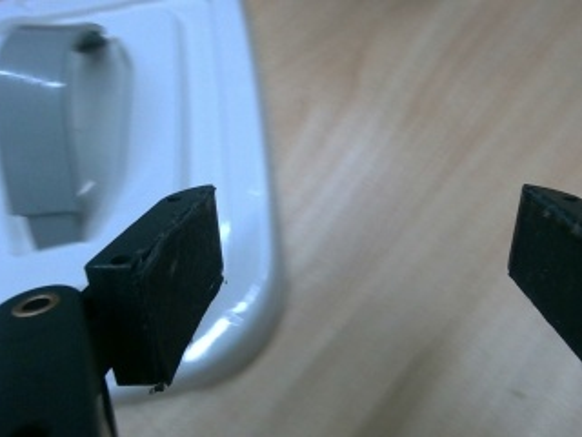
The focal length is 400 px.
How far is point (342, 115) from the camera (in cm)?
18.9
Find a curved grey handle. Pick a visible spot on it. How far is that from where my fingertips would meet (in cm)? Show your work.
Where the fingertips would meet: pixel (375, 225), depth ≈ 11.2 cm
Curved grey handle: pixel (33, 68), depth ≈ 14.1 cm
Forward = object depth - fingertip depth = 14.1 - 11.2 = 2.9 cm
Right of the fingertips ≈ -12.0 cm
Down from the fingertips ≈ -5.6 cm
Distance = sqrt(forward^2 + right^2 + down^2) = sqrt(2.9^2 + (-12.0)^2 + (-5.6)^2) = 13.6 cm
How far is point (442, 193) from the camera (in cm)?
16.5
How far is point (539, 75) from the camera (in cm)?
19.4
